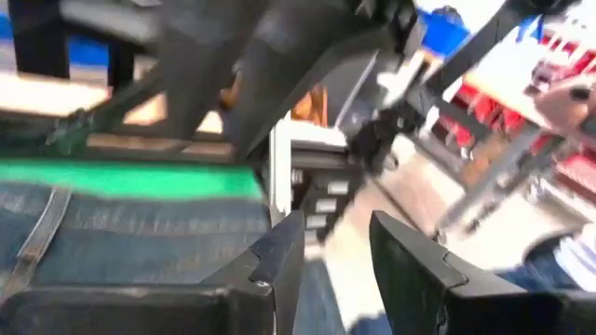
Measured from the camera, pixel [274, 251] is 0.072 meters away.
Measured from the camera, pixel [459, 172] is 1.992 meters away.
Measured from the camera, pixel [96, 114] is 0.295 meters away.
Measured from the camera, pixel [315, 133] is 0.608 meters away.
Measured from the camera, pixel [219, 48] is 0.105 meters away.
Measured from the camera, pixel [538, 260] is 0.615 meters away.
